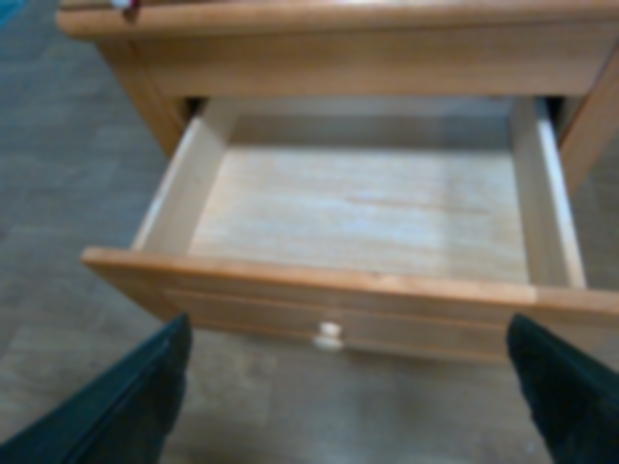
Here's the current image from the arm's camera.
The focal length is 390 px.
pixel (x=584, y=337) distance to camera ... 23.6 cm.
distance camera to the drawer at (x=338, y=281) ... 23.6 cm.
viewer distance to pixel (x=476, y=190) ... 38.1 cm.
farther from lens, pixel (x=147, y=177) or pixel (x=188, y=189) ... Pixel (x=147, y=177).
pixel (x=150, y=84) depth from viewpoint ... 36.6 cm.
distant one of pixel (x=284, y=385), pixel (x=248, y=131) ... Pixel (x=284, y=385).
